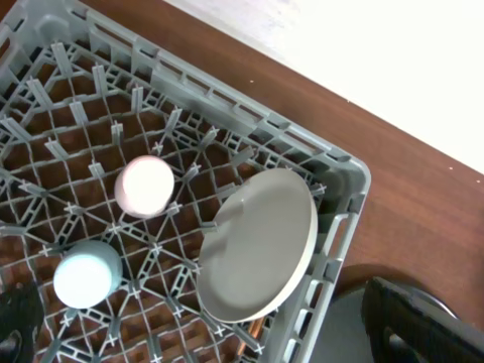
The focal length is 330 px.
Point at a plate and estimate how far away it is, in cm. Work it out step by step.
Pixel: (256, 252)
Opposite edges: (218, 320), (298, 175)
Span in pixels = sqrt((298 - 218)**2 + (320 - 175)**2) = 166 px
True span ~ 17.7 cm
Distance from the camera = focal length * true span / span in pixels = 330 * 17.7 / 166 = 35.2 cm
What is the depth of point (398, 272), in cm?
54.3
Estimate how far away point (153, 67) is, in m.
0.426
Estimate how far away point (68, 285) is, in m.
0.329
